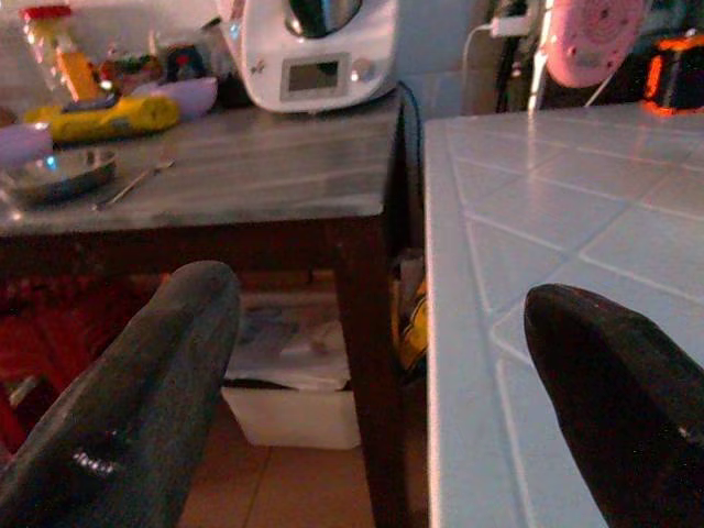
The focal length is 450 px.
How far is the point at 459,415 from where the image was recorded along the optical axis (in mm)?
186

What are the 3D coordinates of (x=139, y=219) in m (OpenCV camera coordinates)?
(-0.220, -0.044, 0.459)

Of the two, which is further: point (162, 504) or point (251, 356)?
point (251, 356)

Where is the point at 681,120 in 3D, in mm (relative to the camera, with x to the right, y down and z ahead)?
(385, -167, 521)

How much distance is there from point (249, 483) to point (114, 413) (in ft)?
3.326

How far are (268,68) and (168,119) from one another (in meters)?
0.212

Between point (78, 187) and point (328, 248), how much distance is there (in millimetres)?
313

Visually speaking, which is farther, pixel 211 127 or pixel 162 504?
pixel 211 127

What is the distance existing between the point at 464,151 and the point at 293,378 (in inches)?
21.83

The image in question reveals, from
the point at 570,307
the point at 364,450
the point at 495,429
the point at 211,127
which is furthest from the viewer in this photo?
the point at 211,127

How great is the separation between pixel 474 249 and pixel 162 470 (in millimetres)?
273

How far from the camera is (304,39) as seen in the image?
2.507 ft

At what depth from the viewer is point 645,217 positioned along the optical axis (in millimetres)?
320

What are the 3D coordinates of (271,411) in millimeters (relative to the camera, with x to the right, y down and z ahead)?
(-173, 313, 939)

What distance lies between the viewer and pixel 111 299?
0.884m

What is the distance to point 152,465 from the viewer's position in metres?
0.061

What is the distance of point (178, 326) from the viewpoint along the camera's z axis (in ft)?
0.234

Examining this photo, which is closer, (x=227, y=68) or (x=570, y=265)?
(x=570, y=265)

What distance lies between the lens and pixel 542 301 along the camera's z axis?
0.095 m

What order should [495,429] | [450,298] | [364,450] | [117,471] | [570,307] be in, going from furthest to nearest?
[364,450], [450,298], [495,429], [570,307], [117,471]

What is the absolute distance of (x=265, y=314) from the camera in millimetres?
1027

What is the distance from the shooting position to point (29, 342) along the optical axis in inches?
31.96

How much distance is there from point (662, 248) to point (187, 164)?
21.01 inches
